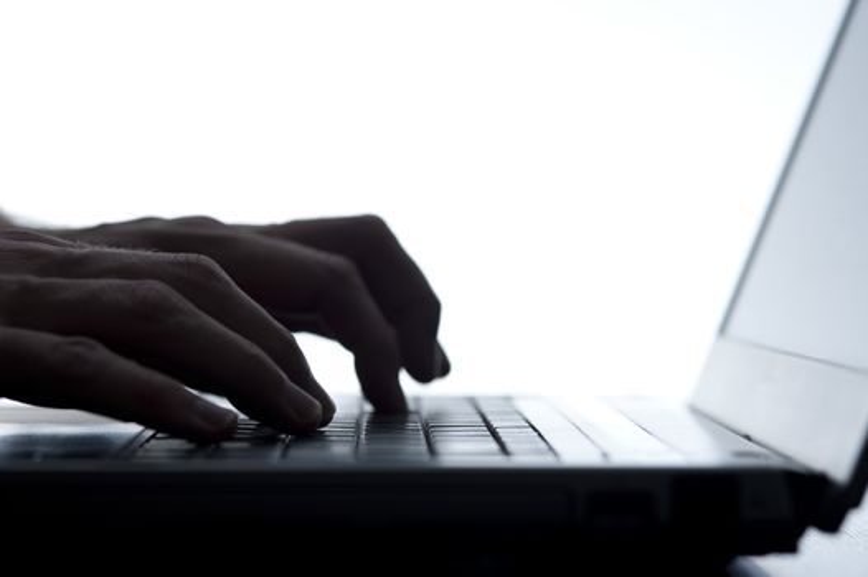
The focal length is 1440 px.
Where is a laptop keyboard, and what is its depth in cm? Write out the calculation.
Pixel: (378, 437)
Opposite edges: (134, 454), (537, 431)
Size in pixels = √((537 − 134)² + (454 − 431)²) = 404 px
Actual size ≈ 11.0 cm
Depth = focal length × actual size ÷ size in pixels = 1440 × 11.0 ÷ 404 = 39.2 cm
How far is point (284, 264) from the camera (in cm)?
49.9
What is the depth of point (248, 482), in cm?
32.4
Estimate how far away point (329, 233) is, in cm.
55.0
